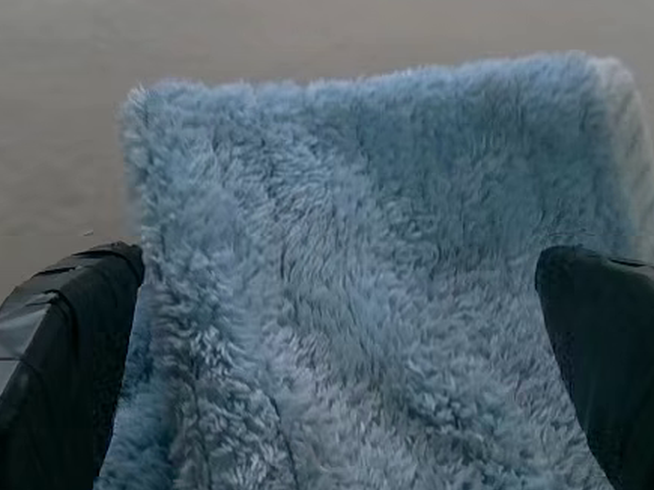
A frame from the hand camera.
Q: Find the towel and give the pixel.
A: 385,317
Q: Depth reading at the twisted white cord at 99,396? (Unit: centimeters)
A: No twisted white cord in this image
